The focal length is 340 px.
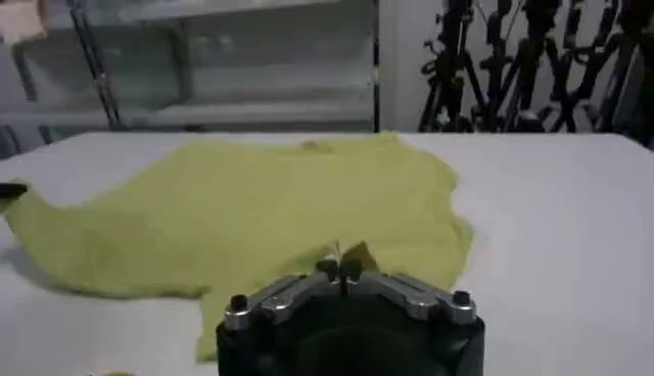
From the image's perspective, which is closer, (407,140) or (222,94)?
(407,140)

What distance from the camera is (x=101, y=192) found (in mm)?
523

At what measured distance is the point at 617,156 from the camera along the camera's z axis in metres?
0.50

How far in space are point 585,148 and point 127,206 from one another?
27.54 inches

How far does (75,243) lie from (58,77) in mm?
1831

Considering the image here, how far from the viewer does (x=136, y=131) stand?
1.31m

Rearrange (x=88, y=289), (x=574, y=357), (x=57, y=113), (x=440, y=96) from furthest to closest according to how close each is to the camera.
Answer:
(x=57, y=113) > (x=440, y=96) > (x=88, y=289) > (x=574, y=357)

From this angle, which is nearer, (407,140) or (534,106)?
(407,140)

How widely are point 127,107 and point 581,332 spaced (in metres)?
1.45

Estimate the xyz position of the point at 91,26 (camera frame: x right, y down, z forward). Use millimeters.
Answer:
(-788, -553, 1100)

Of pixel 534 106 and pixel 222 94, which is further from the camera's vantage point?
pixel 222 94

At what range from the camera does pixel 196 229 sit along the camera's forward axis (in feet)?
1.30

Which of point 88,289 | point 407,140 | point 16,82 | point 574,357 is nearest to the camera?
point 574,357

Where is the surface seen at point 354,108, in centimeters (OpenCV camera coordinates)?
(7.7, -28.5, 112.9)

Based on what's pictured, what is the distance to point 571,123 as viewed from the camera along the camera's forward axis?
118.8 cm

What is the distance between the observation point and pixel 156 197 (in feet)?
1.60

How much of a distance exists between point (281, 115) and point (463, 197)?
0.89 metres

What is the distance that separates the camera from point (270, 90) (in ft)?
4.99

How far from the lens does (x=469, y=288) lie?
0.941ft

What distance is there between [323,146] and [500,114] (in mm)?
853

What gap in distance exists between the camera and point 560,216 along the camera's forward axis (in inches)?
14.74

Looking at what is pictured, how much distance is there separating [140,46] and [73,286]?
4.247 feet

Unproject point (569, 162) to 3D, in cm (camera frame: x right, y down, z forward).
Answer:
(35.1, -4.6, 49.3)
